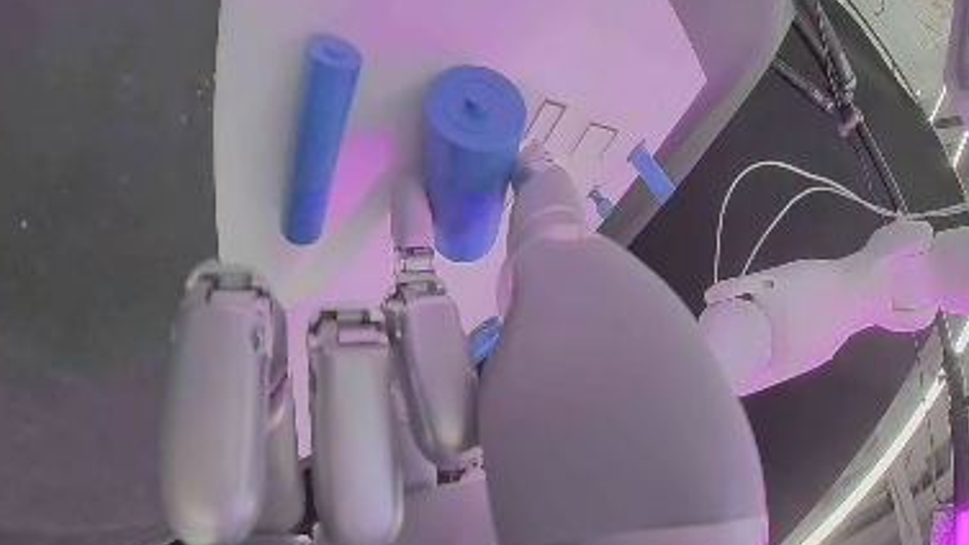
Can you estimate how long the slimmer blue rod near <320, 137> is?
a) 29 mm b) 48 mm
b
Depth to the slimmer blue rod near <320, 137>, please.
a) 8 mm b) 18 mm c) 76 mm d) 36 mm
c
